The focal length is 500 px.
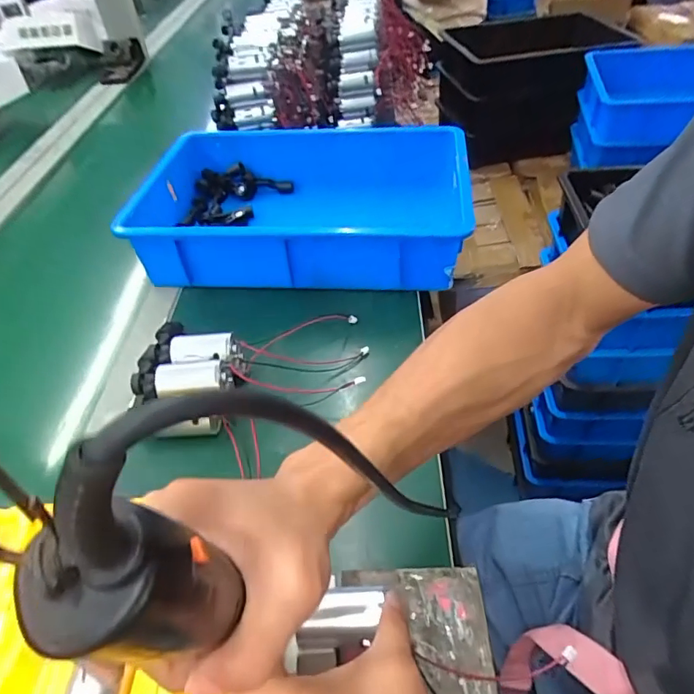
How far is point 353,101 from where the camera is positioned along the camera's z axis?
2.891 feet

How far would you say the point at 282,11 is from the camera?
1.143 metres

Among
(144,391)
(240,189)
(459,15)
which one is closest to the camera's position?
(144,391)

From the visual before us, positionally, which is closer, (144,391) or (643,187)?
(643,187)

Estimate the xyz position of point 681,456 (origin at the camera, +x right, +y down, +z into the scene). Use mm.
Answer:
(197, 65, 297)

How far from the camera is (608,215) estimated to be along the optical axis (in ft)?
0.991

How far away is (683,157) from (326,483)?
0.814ft

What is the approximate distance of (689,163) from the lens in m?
0.258

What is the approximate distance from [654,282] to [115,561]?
11.77 inches

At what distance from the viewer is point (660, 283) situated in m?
0.286

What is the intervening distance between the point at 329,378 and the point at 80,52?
1257 mm

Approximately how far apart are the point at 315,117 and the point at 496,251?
18.17 inches

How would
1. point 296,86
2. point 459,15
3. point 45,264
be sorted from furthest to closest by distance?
1. point 459,15
2. point 45,264
3. point 296,86

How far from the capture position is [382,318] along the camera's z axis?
0.586 metres

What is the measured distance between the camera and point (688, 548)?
295 mm

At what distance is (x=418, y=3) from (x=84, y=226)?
157.3 centimetres

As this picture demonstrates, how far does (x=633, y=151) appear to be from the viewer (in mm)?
1017

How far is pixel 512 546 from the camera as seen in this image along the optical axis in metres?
0.524

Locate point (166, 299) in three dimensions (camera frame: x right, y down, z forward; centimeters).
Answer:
(-23.3, -6.2, 64.8)

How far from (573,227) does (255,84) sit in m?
0.545

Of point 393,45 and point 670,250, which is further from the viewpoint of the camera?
point 393,45

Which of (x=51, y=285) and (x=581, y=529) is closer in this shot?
(x=581, y=529)

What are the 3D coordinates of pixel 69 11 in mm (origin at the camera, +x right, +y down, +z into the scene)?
(-706, -853, 1279)
